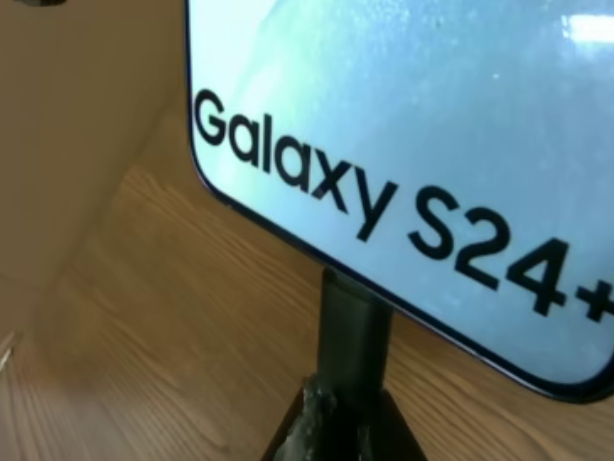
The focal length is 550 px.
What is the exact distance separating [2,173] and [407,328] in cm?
56.2

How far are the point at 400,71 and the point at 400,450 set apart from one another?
4.7 centimetres

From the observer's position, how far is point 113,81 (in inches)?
29.69

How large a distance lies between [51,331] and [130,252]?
165 mm

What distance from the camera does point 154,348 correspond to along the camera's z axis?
62.6 centimetres

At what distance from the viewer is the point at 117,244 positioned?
2.521 feet

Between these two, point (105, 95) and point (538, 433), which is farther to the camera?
point (105, 95)

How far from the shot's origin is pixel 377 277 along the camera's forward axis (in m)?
0.068

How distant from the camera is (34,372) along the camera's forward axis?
76.8cm

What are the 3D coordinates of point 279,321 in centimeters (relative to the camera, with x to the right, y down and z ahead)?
(-2.5, 8.6, 52.7)

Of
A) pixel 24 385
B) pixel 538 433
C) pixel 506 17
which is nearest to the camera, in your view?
pixel 506 17

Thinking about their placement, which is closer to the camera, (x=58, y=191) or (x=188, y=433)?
(x=188, y=433)

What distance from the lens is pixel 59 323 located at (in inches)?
30.56

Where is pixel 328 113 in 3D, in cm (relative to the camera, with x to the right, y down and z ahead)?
(0.3, -1.4, 6.5)

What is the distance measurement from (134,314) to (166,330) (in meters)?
0.072

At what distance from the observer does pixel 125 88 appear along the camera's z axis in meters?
0.766

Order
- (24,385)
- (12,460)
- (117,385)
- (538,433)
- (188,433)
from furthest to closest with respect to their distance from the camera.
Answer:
(24,385) > (12,460) > (117,385) > (188,433) > (538,433)

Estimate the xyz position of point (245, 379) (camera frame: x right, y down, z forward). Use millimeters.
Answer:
(-56, 139, 525)

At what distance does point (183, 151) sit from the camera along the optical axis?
2.506 feet

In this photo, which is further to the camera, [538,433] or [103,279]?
[103,279]

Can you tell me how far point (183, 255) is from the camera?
0.666 meters

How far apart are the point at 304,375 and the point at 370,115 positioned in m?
0.445

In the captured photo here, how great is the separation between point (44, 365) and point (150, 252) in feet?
0.703
